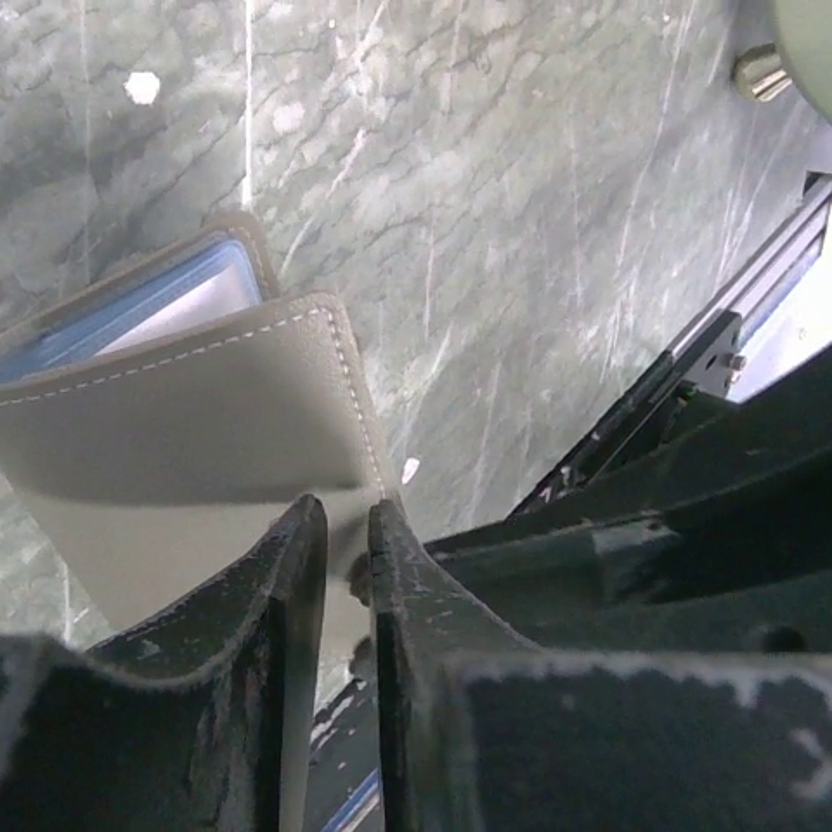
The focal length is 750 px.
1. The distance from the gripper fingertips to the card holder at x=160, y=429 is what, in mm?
about 39 mm
